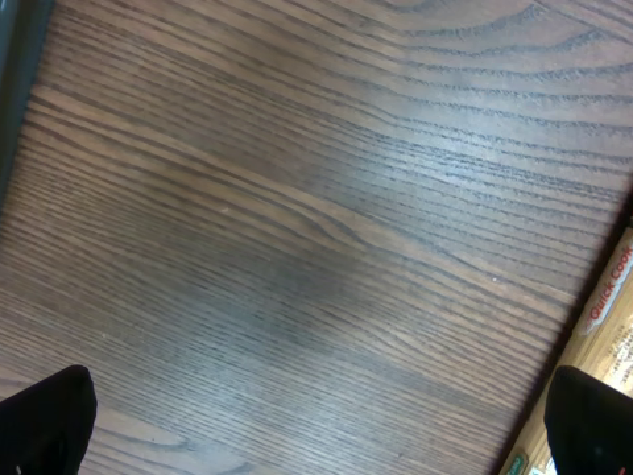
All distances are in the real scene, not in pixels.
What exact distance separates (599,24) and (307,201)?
16.1 cm

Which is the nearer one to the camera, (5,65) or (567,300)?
(5,65)

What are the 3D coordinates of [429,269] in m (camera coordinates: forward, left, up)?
(0.227, -0.059, -0.017)

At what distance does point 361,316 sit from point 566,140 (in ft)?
0.446

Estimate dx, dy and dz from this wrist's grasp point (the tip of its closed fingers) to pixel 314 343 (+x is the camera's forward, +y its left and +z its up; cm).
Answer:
(14.2, 0.0, -2.5)

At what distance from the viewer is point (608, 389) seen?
0.250 feet

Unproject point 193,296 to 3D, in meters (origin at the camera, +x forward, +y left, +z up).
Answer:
(0.234, 0.068, -0.032)

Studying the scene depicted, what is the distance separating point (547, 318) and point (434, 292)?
0.063 meters

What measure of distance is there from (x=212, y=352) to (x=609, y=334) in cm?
20.5

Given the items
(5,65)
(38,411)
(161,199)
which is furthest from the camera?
(161,199)

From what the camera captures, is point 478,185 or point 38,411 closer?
point 38,411

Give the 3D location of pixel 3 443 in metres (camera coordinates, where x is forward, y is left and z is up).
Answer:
(0.068, 0.051, -0.033)

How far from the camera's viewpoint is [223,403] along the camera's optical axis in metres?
0.247

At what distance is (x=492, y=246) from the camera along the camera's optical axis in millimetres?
223

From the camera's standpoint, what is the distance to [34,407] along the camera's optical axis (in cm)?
7.6

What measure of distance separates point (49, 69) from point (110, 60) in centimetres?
3.2

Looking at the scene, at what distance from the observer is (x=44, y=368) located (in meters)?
0.247

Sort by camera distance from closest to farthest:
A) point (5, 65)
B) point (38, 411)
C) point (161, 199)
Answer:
point (38, 411)
point (5, 65)
point (161, 199)

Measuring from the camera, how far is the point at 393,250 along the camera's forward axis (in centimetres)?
22.5

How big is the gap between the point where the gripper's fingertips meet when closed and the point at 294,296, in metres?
0.137

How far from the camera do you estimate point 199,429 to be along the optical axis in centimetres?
25.1

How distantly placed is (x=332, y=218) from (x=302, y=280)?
3.7 cm

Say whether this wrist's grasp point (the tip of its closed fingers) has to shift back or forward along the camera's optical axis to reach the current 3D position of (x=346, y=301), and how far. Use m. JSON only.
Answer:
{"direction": "forward", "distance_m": 0.137}

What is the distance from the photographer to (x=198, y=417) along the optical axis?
0.250 metres

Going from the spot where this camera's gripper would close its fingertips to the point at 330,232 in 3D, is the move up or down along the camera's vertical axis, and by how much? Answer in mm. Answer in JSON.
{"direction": "up", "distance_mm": 36}

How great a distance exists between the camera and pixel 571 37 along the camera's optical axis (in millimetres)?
202
